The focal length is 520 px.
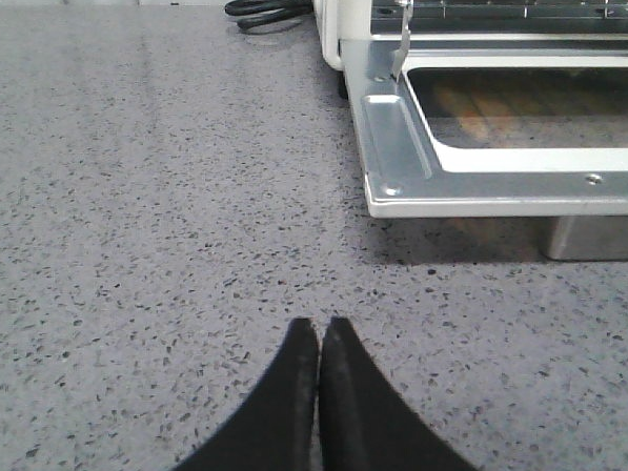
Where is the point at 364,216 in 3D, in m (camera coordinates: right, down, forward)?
(0.023, -0.009, 0.232)

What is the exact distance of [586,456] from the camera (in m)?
0.14

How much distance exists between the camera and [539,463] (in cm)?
14.3

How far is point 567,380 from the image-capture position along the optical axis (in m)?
0.16

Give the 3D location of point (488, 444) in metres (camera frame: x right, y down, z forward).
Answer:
(0.048, 0.058, 0.147)

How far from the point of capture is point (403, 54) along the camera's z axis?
26.1 centimetres

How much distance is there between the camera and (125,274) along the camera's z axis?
204mm

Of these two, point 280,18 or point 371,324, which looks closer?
point 371,324

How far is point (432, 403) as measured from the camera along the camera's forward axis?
0.16 meters

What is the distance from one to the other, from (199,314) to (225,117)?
167 mm

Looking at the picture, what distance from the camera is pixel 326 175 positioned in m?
0.26

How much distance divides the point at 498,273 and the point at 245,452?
0.16 m

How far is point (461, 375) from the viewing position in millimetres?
165

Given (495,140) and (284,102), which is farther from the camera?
(284,102)

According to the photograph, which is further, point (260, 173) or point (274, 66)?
point (274, 66)

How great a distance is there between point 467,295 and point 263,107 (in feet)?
0.64

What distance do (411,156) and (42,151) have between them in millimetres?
204

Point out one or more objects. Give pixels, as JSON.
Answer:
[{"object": "black cable", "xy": [268, 8]}]
